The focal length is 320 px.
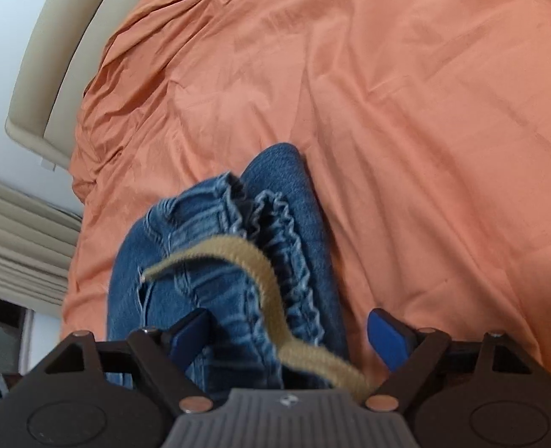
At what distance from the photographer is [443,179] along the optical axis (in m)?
0.11

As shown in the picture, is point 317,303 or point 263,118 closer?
point 317,303

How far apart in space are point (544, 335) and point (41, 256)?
185.3 cm

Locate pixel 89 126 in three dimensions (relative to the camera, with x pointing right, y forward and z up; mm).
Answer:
(-568, 805, 298)

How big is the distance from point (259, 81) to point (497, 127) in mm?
217

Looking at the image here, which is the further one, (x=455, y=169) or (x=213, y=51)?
(x=213, y=51)

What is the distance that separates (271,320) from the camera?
11.8 centimetres

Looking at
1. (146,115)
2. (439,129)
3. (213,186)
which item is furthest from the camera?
(146,115)

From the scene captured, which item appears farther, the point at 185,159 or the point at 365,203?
the point at 185,159

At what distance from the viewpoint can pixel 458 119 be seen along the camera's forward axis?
0.366 feet

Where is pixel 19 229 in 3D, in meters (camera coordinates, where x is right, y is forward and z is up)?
(-1.424, 1.317, -0.011)

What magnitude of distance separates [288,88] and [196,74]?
254 mm

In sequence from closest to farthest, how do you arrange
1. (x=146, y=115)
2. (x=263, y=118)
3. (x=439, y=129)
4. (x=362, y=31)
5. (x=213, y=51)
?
(x=439, y=129), (x=362, y=31), (x=263, y=118), (x=213, y=51), (x=146, y=115)

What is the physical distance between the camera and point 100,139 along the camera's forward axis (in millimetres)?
781

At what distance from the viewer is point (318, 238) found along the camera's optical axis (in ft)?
0.49

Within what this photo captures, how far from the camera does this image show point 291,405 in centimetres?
5.4

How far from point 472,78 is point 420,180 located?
0.189 feet

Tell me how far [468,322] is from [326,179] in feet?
0.32

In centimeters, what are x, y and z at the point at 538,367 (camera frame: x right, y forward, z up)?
(6.9, 5.5, -3.7)

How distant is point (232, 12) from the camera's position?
41.8cm

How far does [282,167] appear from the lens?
0.18 metres

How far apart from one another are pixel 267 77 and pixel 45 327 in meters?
1.75

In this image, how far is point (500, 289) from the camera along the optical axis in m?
0.08
